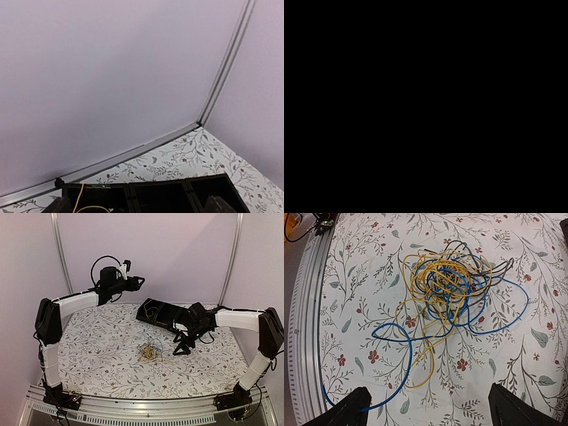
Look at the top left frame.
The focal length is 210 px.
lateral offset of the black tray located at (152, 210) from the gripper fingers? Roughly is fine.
Estimate: 3 cm right.

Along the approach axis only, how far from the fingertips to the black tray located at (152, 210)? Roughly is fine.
21 cm or so.

